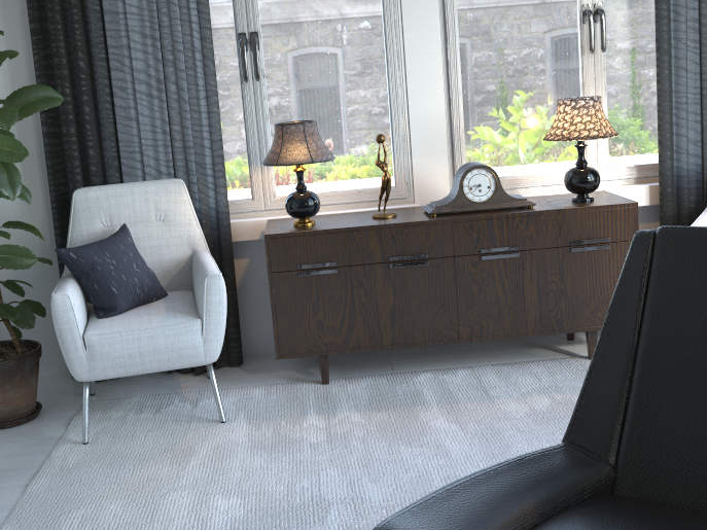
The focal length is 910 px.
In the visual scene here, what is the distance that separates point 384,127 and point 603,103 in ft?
3.02

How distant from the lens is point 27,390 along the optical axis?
132 inches

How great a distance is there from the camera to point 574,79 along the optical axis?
3.83m

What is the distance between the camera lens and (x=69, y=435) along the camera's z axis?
3188mm

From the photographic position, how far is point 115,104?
11.8ft

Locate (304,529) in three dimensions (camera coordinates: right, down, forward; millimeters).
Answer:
(-129, 686, 2392)

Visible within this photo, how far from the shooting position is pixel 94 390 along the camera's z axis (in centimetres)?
360

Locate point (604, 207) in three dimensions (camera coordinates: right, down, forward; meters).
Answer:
(0.93, -0.22, 3.42)

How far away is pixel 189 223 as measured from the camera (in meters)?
3.57

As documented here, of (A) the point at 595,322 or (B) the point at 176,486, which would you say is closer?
(B) the point at 176,486

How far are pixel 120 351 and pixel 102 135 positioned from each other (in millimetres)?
1022

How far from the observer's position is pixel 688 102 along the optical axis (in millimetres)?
3730

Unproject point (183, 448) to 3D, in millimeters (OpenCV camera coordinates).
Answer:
(-559, 602, 3007)

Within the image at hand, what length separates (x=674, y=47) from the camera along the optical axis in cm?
369

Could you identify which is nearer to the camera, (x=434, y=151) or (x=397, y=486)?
(x=397, y=486)

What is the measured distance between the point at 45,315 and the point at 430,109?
1.76m

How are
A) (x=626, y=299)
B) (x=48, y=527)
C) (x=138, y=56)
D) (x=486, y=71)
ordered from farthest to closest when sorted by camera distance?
(x=486, y=71) → (x=138, y=56) → (x=48, y=527) → (x=626, y=299)

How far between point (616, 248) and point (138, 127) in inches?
75.7

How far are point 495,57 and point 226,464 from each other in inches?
79.5

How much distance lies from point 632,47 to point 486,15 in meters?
0.63

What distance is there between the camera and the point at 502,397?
325 cm

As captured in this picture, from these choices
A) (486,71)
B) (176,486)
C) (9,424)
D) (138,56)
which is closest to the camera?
(176,486)

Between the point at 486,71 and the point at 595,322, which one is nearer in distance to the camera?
the point at 595,322
